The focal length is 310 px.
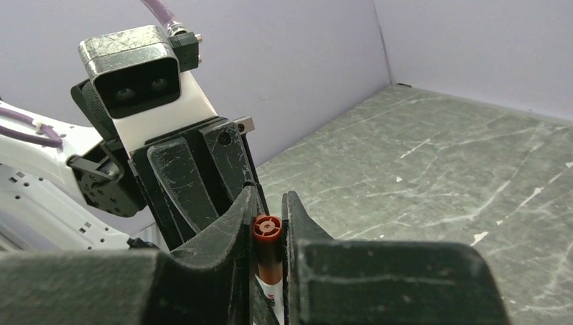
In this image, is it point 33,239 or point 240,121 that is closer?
point 240,121

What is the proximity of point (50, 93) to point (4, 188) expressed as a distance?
296 mm

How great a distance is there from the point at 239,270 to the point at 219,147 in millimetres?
106

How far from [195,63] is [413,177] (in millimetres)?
499

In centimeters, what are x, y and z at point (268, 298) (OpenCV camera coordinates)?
(-0.9, 6.7, 15.5)

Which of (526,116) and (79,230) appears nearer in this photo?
(79,230)

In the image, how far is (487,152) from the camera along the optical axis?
0.559 meters

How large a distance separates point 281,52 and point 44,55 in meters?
0.488

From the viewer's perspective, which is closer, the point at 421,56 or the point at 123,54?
the point at 123,54

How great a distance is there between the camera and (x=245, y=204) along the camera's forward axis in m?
0.121

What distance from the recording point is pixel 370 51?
873 millimetres

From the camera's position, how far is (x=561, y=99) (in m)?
0.553

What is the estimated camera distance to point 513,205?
1.501 ft

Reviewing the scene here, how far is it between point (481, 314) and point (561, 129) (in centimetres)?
68.6

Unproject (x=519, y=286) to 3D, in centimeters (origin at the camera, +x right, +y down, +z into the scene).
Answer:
(27.9, 14.8, 37.1)

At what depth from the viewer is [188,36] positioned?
0.172 m

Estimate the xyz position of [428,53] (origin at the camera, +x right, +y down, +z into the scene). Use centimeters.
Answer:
(34.9, -26.8, 76.0)

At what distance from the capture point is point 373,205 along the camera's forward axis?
1.855 feet

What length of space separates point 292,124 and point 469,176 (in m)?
0.456

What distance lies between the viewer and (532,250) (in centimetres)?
39.7

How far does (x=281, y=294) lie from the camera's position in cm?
15.3

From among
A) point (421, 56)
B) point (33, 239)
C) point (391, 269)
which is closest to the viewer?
point (391, 269)

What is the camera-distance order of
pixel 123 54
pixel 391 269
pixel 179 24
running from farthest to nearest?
pixel 179 24, pixel 123 54, pixel 391 269
